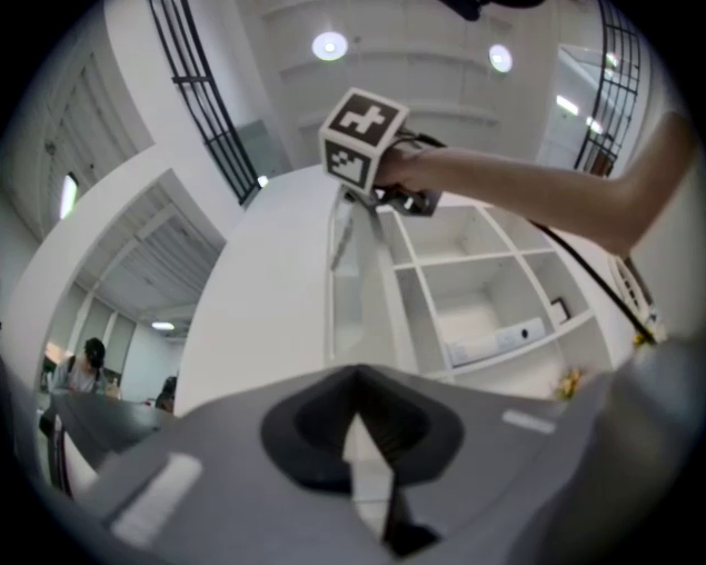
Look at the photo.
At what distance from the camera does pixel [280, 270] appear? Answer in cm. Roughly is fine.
It's 92 cm away.

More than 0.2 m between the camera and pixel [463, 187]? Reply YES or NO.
NO

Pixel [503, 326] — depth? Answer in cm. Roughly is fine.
Depth: 55 cm.

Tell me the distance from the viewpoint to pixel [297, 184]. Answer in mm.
1680 mm or so.

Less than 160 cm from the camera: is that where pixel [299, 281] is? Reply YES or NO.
YES

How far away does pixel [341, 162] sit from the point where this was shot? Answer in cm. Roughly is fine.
It's 16 cm away.

